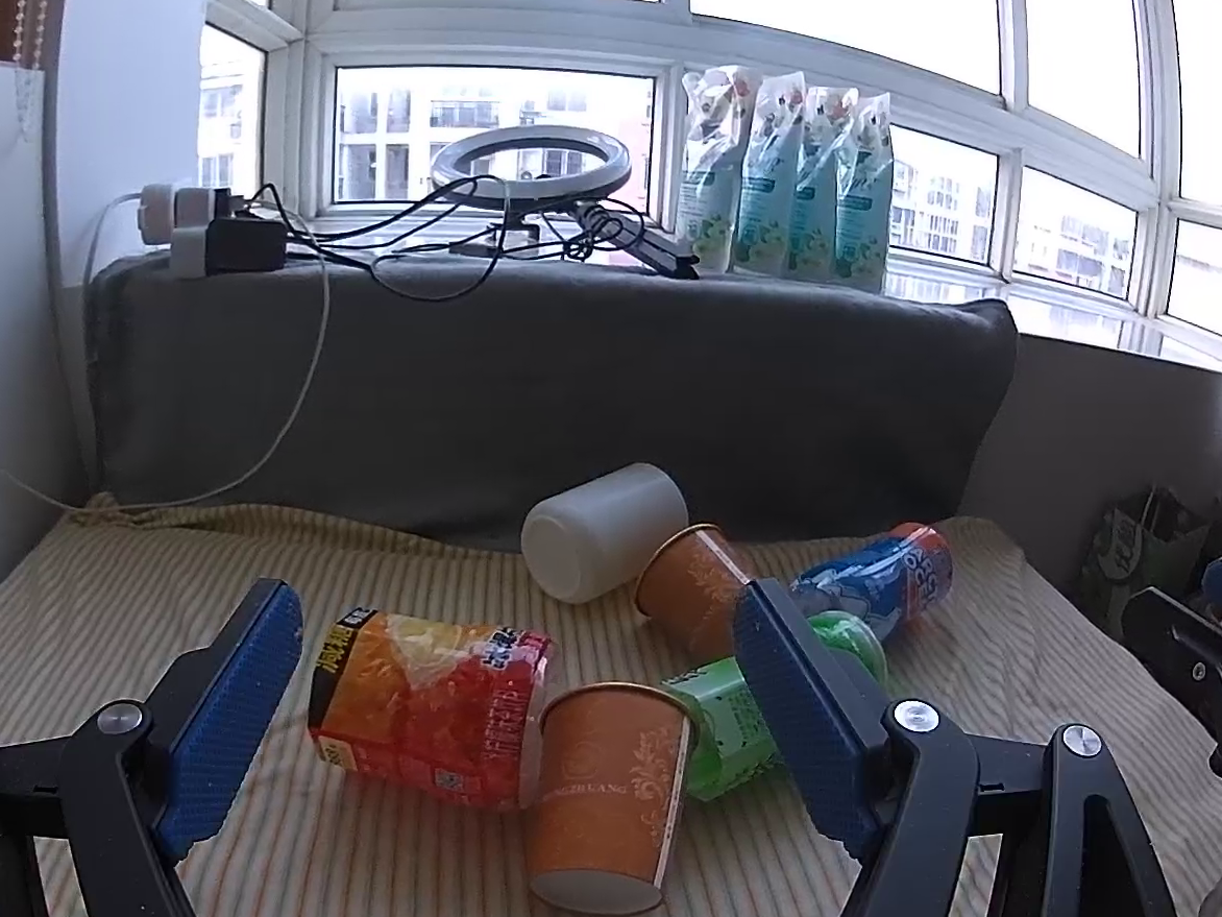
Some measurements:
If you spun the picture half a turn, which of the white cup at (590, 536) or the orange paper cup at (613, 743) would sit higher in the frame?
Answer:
The orange paper cup.
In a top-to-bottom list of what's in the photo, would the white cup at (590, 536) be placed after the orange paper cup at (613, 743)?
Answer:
No.
